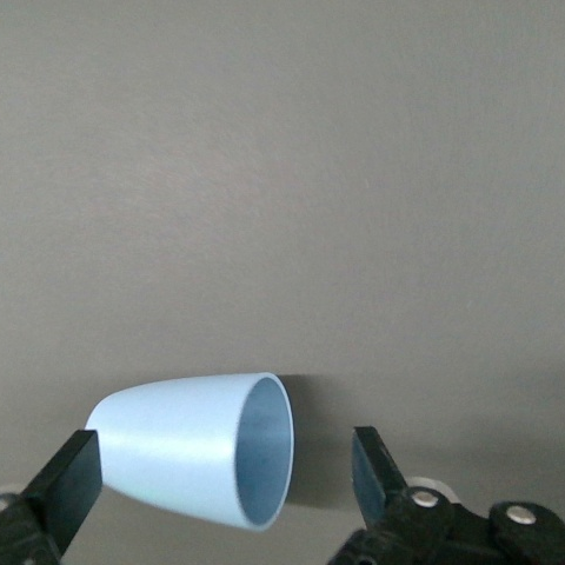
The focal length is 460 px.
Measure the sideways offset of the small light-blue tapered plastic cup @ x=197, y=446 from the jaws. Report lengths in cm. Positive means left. 1.8
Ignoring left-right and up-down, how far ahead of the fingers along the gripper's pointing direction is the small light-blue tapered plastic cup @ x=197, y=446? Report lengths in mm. 52
